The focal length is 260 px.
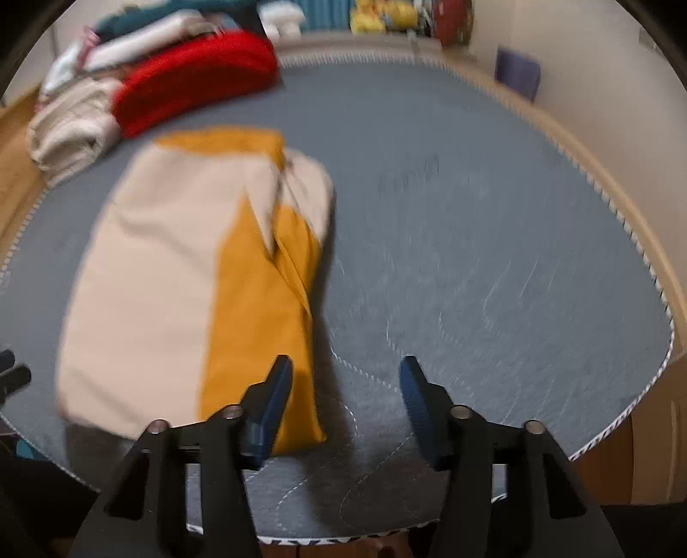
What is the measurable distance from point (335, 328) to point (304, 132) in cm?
39.9

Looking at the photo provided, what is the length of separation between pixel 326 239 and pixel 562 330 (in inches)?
11.62

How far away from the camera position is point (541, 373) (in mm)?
202

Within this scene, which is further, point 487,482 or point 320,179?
point 320,179

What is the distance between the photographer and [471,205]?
1.062 ft

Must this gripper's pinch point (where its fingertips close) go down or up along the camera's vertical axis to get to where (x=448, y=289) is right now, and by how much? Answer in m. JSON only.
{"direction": "up", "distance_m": 0.038}

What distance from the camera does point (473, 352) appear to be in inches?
8.64

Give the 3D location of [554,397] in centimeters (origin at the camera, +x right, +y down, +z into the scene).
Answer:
(21.1, 10.7, 18.7)

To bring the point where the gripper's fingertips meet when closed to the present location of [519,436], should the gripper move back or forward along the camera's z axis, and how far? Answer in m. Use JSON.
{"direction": "back", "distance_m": 0.066}

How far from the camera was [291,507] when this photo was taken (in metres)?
0.156

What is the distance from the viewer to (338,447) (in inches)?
7.22

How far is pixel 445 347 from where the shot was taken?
0.224 metres

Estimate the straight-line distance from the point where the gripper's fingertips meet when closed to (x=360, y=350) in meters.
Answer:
0.099

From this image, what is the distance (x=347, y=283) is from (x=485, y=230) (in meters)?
0.194

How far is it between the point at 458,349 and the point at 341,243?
0.165 meters

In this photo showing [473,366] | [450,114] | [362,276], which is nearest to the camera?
[473,366]

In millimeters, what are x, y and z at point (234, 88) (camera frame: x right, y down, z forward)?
(-344, -632, 599)

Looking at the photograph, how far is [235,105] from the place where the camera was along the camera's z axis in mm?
585

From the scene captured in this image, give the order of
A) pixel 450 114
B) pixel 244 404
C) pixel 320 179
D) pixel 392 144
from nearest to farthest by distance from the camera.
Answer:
pixel 244 404, pixel 320 179, pixel 392 144, pixel 450 114

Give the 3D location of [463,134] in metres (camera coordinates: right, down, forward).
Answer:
(0.252, -0.327, 0.447)

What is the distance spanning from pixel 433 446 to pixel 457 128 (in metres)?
0.602

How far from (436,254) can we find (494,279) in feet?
0.241

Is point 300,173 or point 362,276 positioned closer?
point 362,276

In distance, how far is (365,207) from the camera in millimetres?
320

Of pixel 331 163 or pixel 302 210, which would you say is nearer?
pixel 302 210

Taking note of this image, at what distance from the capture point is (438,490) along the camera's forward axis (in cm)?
15.9

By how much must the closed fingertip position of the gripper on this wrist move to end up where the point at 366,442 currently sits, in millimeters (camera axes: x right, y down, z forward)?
(16, 84, 56)
